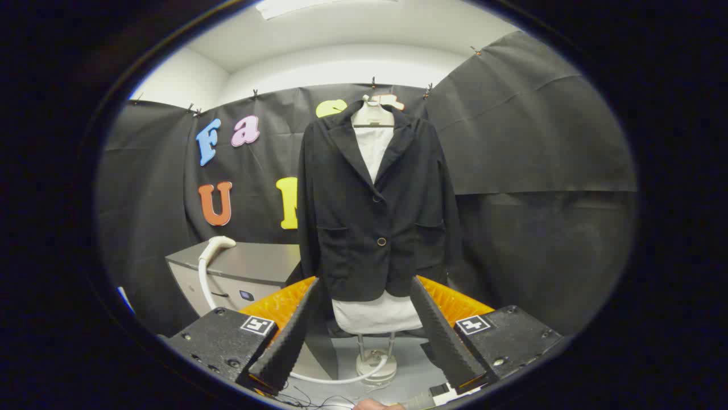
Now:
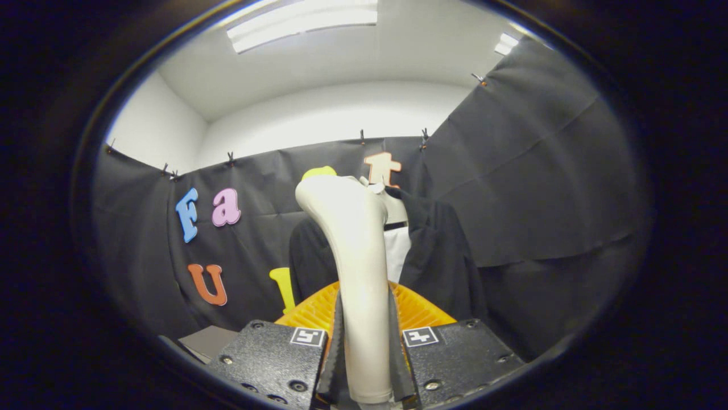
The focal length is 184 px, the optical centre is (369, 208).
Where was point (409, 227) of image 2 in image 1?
[394, 127]
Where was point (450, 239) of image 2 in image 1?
[424, 142]
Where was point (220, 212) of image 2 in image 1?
[240, 135]
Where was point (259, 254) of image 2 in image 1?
[270, 167]
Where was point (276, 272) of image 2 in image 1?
[283, 181]
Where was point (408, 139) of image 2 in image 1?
[413, 89]
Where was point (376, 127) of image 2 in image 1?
[386, 75]
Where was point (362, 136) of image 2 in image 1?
[373, 82]
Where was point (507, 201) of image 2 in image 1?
[486, 138]
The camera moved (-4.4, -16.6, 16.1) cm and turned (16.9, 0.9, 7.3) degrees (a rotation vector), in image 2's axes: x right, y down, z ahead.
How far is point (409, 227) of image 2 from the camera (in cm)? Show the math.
Match in image 1: (394, 127)
Lens distortion: too large to triangulate
Depth: about 37.6 cm
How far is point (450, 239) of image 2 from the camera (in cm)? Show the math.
Match in image 1: (424, 142)
Lens distortion: too large to triangulate
Depth: about 37.2 cm
